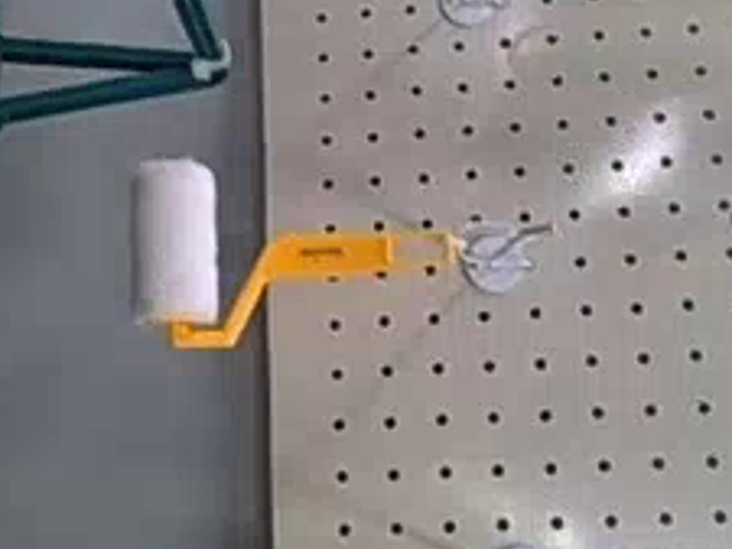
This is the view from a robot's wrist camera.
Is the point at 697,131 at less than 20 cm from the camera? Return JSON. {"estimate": false}
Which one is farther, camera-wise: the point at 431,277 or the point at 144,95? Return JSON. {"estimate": "point at 431,277"}
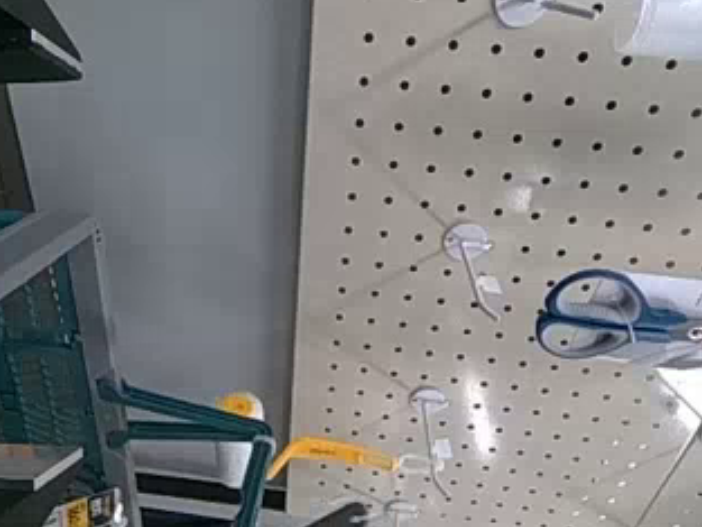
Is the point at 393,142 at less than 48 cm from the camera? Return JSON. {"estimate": true}
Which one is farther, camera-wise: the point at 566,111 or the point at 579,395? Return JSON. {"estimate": "point at 579,395"}
